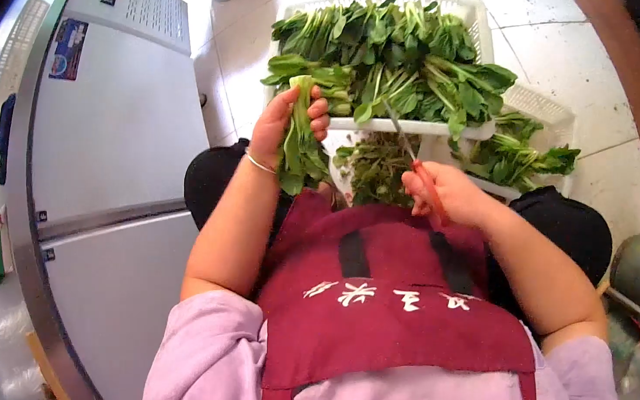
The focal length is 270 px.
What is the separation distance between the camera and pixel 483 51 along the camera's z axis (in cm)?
38.0

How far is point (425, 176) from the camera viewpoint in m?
0.29

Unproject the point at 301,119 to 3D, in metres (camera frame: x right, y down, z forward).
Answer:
(-0.024, -0.098, 0.316)

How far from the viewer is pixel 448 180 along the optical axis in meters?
0.28

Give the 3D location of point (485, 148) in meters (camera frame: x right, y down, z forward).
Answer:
(0.469, -0.164, 0.659)

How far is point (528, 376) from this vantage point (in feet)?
0.41

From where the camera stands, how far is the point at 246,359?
15.9 centimetres

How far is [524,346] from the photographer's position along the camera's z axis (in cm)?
15.0

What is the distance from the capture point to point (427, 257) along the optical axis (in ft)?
1.09

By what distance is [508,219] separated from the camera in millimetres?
248

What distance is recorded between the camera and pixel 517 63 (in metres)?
0.63
